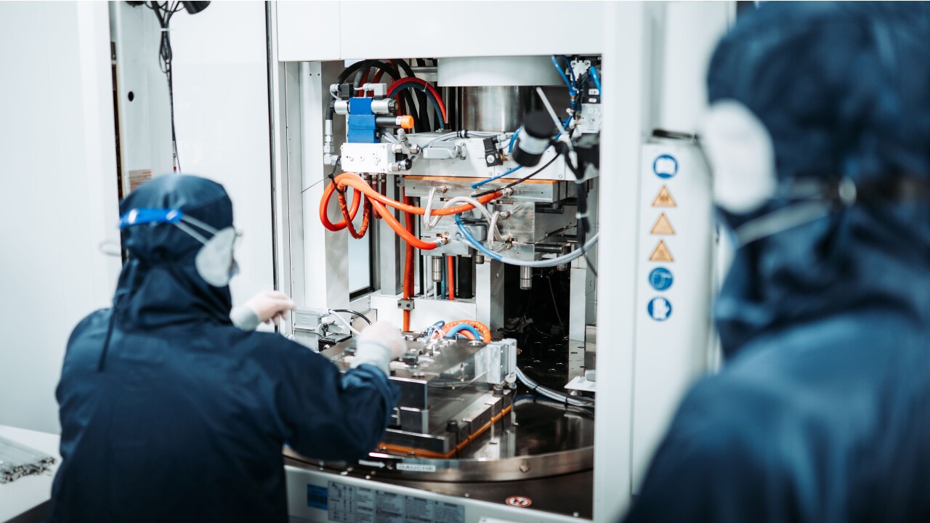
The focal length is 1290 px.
distance the stainless steel plate at x=494, y=449 to the black cable at x=521, y=179 (centimeters)	65
d(the orange hydraulic hose at x=395, y=204, the white glove at x=261, y=310) (centimeters)	49
camera depth of the orange hydraulic hose at x=395, y=204 (centimeters)	318
